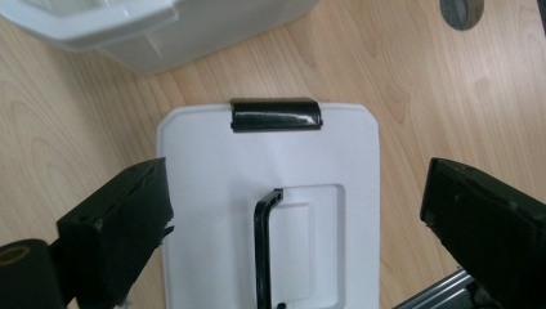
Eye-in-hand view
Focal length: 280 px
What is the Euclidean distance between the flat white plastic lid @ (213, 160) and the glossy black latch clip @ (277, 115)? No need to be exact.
6 cm.
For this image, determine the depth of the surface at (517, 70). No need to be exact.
28 cm.
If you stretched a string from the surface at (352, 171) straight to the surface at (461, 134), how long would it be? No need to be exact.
13 cm.
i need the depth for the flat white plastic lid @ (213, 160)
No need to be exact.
22 cm.
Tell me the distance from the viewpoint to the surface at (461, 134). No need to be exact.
28 cm.
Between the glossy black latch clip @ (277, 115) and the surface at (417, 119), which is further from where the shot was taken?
The surface at (417, 119).
